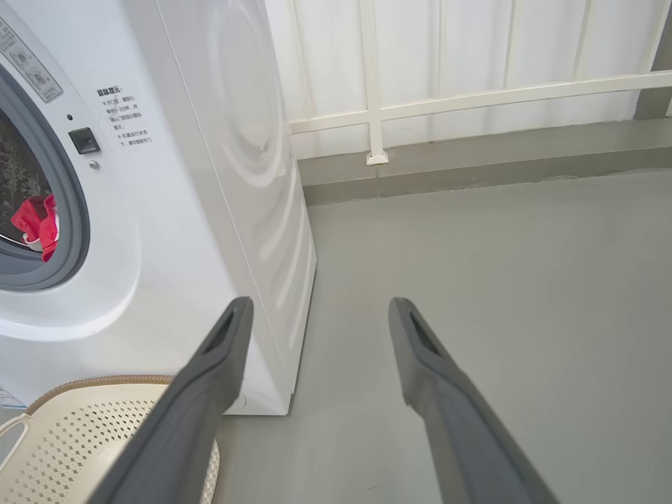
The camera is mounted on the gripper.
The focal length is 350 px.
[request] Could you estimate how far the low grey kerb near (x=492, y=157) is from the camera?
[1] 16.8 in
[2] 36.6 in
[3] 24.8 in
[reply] [2] 36.6 in
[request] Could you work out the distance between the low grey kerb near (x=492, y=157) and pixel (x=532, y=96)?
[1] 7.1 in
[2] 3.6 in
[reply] [1] 7.1 in
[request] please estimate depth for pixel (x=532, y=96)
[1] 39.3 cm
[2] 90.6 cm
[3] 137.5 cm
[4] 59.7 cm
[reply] [2] 90.6 cm
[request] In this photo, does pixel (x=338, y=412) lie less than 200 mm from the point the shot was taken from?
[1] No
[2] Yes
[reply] [1] No
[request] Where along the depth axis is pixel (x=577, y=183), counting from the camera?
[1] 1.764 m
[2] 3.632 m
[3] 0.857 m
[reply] [3] 0.857 m
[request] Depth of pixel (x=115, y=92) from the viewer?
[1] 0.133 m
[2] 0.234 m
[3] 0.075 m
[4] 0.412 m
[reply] [2] 0.234 m
